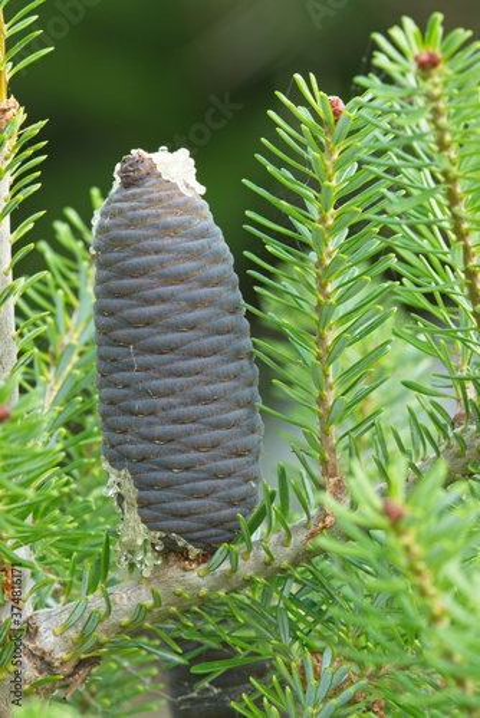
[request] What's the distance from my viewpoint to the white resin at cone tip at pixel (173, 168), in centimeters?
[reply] 27.4
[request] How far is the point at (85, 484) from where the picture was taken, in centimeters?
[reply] 36.0
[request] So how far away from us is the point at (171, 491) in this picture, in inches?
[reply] 10.7
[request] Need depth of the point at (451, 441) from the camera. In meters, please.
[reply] 0.275
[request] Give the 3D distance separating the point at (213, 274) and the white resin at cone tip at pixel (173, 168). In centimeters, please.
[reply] 2.0
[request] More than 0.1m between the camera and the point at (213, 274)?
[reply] yep
